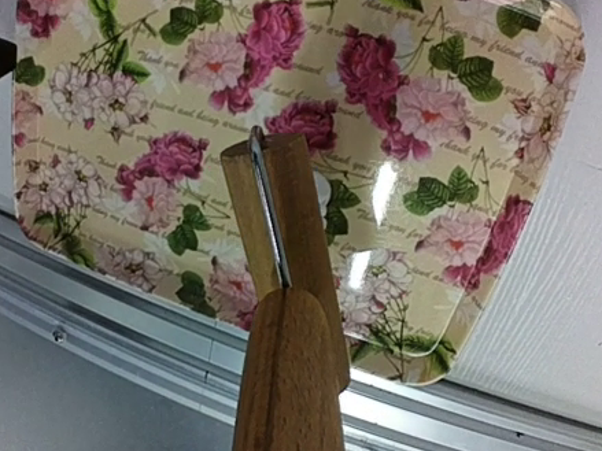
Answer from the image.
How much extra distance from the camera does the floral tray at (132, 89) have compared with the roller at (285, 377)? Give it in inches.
5.4 inches

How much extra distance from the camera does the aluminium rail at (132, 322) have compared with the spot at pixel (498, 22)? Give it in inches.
4.3 inches

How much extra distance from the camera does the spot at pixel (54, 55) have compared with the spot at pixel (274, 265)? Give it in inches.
3.8 inches

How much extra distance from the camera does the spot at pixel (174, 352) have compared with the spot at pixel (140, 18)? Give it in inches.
2.9 inches

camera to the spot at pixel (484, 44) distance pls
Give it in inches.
7.6 inches

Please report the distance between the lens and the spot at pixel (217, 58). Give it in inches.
8.8 inches

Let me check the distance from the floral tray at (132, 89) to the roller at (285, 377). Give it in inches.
7.7 inches

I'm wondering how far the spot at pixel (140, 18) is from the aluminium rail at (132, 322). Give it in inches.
7.5 inches

